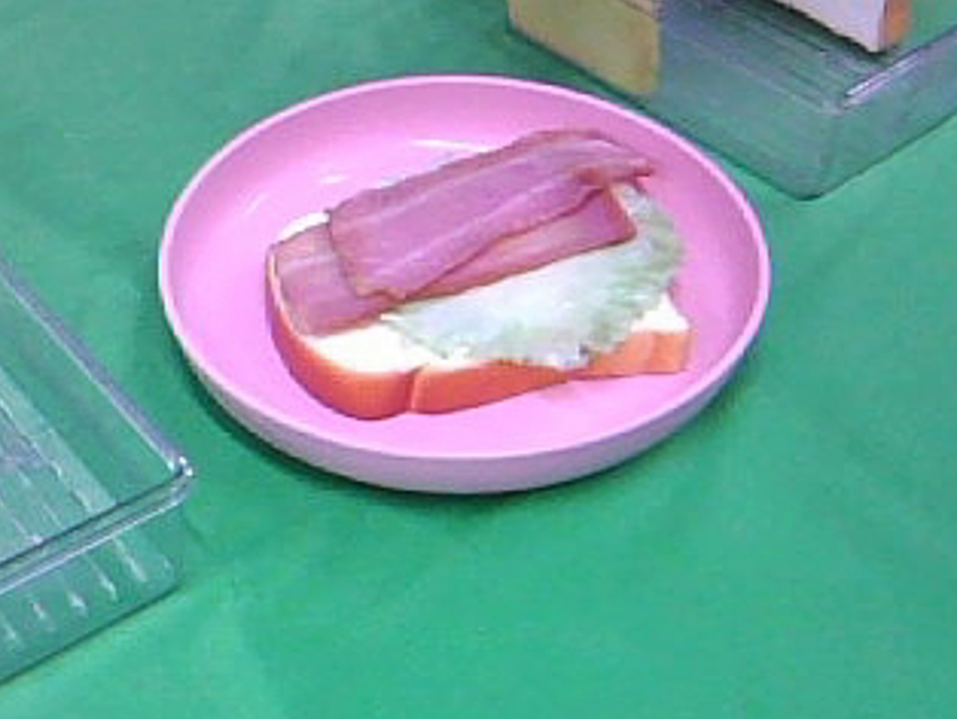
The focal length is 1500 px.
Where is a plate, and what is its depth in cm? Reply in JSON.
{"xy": [361, 135], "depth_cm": 58.5}
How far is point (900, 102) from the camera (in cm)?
58.3
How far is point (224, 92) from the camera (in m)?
0.646
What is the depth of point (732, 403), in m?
0.516
